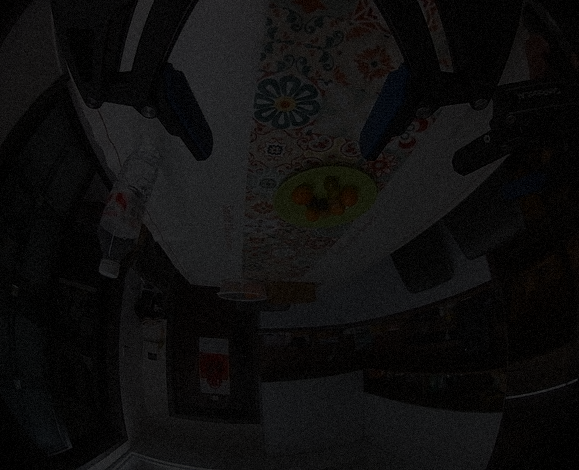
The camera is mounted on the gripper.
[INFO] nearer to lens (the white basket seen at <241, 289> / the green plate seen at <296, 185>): The green plate
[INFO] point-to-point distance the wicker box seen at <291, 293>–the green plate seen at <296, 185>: 83.8 centimeters
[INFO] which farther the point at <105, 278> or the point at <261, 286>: The point at <105, 278>
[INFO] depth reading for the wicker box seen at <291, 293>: 112.6 centimeters
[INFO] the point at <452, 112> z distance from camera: 26.6 centimeters
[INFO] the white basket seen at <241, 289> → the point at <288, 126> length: 87.7 centimeters
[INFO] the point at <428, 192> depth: 47.2 centimeters
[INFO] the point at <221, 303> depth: 232.9 centimeters
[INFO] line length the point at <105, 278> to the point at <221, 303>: 131.4 centimeters
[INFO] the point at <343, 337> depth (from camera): 218.0 centimeters
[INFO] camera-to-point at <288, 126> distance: 31.4 centimeters
